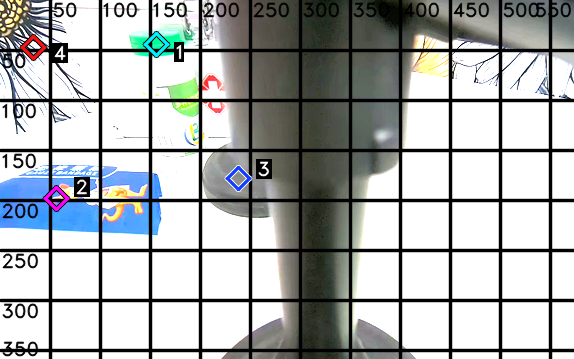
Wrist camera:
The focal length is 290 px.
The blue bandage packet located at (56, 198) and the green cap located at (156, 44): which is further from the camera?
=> The green cap.
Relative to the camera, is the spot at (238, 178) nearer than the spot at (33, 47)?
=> Yes.
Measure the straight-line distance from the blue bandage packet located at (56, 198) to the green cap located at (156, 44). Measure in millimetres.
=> Approx. 139 mm.
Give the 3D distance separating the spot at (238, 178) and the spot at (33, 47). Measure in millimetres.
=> Approx. 355 mm.
